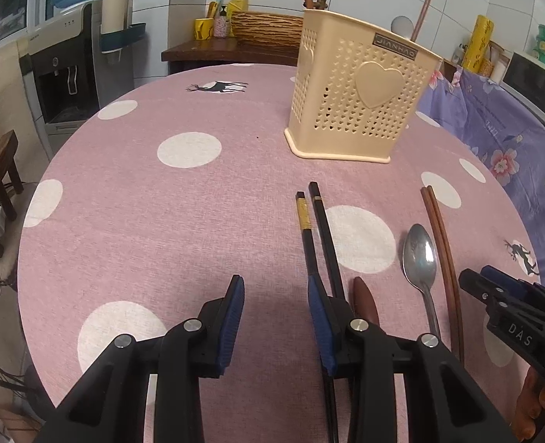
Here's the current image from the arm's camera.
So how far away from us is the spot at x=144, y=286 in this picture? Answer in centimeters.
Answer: Around 13.6cm.
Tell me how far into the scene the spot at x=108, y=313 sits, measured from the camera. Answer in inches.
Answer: The depth is 4.7in.
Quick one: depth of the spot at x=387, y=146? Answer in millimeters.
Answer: It's about 253mm away.
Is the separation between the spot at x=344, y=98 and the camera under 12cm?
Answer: no
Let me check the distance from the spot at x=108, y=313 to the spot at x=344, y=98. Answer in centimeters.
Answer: The distance is about 25.9cm.
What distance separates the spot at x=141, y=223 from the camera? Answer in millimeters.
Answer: 167mm, roughly.
